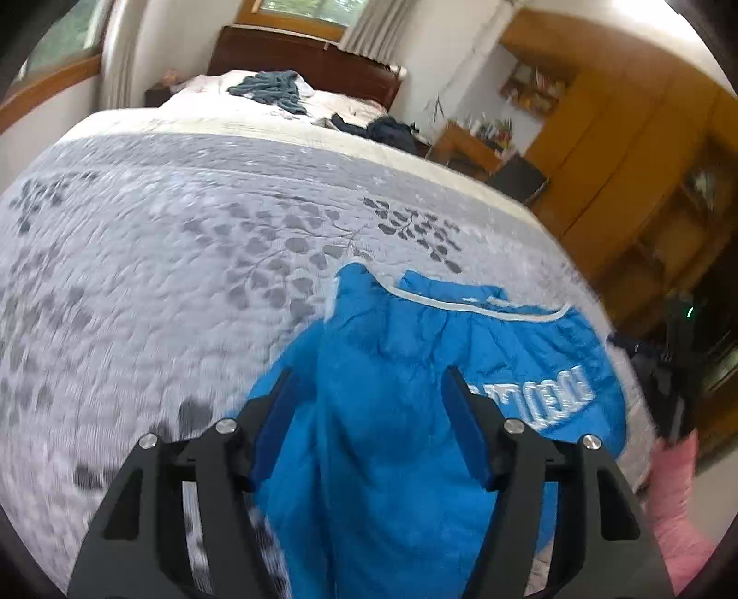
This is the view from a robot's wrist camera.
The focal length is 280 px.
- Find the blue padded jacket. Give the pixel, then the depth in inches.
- (415, 378), 8 inches
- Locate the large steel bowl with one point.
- I don't see a large steel bowl.
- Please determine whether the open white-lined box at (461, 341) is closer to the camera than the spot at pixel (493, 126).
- I don't see an open white-lined box.
